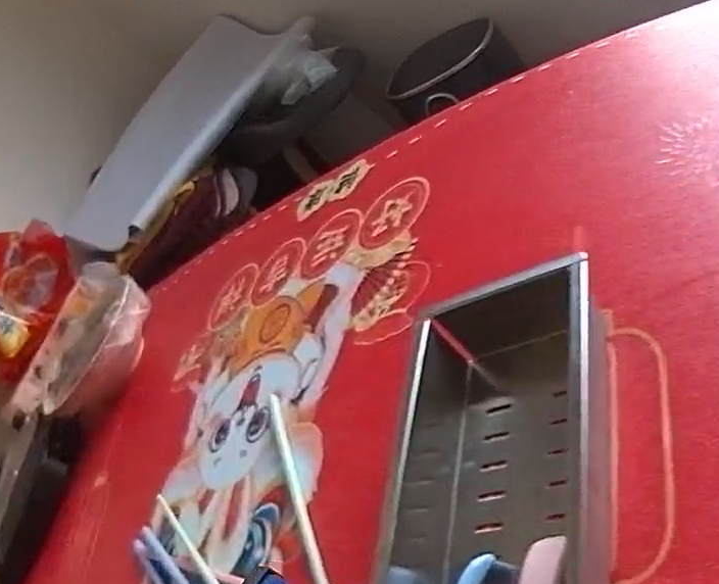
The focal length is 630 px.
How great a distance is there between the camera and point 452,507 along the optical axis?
0.928ft

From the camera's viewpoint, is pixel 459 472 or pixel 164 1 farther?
pixel 164 1

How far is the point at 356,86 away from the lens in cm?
130.6

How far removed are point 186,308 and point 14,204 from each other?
0.628 meters

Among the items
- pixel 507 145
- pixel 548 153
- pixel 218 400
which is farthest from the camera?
pixel 218 400

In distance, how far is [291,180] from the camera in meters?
1.256

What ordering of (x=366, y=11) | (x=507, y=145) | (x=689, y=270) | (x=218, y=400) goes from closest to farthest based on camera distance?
(x=689, y=270), (x=507, y=145), (x=218, y=400), (x=366, y=11)

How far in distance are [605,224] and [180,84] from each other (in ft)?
3.688

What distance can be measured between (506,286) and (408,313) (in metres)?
0.122

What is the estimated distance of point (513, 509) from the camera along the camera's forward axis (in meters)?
0.260

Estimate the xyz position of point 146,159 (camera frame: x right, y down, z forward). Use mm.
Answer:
(-415, -260, 1150)

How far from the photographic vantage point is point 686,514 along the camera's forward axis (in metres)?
0.203

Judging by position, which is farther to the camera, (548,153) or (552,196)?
(548,153)

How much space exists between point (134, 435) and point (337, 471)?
35.8cm

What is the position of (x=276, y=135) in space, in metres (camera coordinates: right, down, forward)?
(-0.164, -0.292, 1.152)

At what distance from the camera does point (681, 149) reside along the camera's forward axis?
13.22 inches

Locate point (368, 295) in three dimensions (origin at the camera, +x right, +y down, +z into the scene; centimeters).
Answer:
(0.6, 0.3, 46.4)

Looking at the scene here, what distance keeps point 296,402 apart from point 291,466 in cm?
5.9

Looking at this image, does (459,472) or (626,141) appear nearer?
(459,472)

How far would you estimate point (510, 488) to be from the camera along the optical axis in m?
0.268

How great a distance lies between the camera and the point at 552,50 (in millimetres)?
1187

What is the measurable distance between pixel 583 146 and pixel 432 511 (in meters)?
0.265

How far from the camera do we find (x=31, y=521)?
68.0 cm
